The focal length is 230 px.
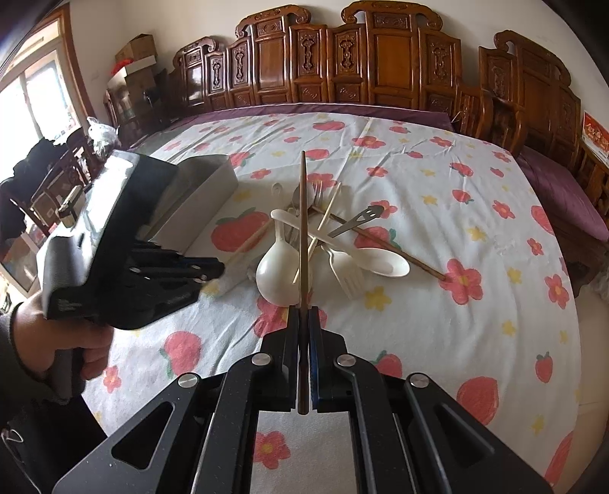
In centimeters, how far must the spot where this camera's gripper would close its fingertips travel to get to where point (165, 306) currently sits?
9.1

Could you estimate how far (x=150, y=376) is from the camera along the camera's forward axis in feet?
0.59

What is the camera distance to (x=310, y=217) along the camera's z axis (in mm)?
296

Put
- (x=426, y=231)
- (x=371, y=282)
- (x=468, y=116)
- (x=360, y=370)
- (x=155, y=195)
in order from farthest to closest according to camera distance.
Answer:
(x=468, y=116) → (x=426, y=231) → (x=371, y=282) → (x=155, y=195) → (x=360, y=370)

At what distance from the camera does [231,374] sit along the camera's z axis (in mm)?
69

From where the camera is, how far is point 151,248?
19.2 cm

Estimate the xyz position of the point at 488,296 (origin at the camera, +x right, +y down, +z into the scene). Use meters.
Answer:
(0.197, 0.042, 0.189)

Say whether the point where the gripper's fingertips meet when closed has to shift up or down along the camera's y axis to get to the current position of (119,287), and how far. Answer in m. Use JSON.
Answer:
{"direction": "up", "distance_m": 0.018}

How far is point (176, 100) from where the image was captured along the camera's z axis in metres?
1.45

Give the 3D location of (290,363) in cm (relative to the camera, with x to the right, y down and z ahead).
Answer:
(-0.5, 4.0, 8.1)

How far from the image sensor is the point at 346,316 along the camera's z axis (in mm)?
205

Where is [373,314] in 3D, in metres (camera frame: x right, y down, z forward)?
(0.064, 0.053, 0.202)

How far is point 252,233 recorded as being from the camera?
11.47 inches

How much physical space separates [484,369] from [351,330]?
0.14 meters

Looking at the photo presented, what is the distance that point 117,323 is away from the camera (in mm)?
107

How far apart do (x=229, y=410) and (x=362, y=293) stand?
18.2cm

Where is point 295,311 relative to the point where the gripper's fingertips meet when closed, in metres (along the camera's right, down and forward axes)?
(-0.005, -0.008, -0.011)

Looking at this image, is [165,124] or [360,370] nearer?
[360,370]

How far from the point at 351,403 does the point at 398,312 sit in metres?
0.15

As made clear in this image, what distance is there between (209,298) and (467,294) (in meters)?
0.27

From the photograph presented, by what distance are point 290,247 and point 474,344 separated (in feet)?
0.68

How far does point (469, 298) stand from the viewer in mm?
193

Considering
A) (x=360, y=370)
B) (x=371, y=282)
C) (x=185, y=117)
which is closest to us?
(x=360, y=370)

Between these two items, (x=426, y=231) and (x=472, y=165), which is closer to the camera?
(x=426, y=231)

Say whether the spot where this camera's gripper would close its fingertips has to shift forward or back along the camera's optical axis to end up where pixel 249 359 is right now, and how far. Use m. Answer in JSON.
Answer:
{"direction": "back", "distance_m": 0.050}

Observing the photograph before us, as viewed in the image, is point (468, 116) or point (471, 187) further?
point (468, 116)
